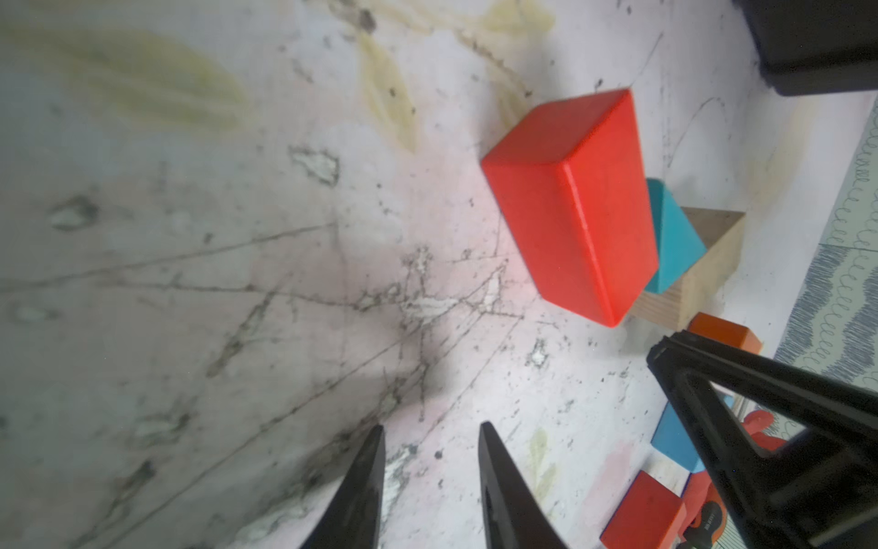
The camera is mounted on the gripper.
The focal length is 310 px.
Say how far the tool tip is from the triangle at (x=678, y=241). 10.6cm.
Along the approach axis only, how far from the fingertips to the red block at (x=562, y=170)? 0.9cm.
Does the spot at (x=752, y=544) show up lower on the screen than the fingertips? Yes.
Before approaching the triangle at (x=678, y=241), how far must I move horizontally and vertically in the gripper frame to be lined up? Right 8.6cm, up 4.7cm.
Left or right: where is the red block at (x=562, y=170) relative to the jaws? Right.
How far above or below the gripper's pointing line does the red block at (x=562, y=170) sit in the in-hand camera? Up 7.5cm.
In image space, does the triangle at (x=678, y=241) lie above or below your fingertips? Above.
